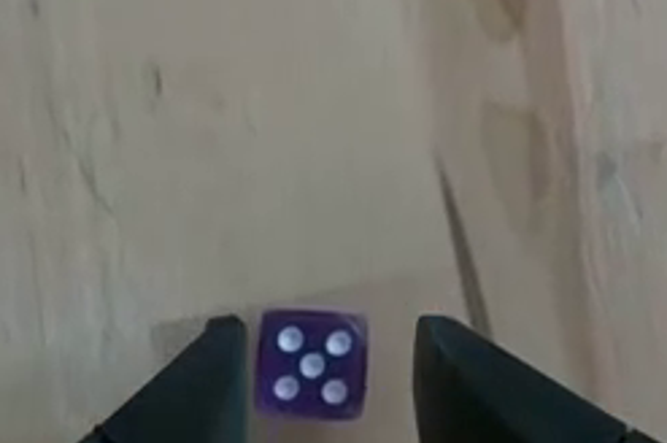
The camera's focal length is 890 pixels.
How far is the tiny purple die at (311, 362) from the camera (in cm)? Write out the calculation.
Physical span ≈ 1.3 cm
Opposite edges: (311, 311), (311, 417)
Span in the image = 417 − 311 = 106 px
Depth = focal length × physical span ÷ span in the image = 890 × 1.3 ÷ 106 = 10.9 cm
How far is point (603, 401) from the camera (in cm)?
11.9
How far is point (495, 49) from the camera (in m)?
0.128
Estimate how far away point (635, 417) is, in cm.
11.9
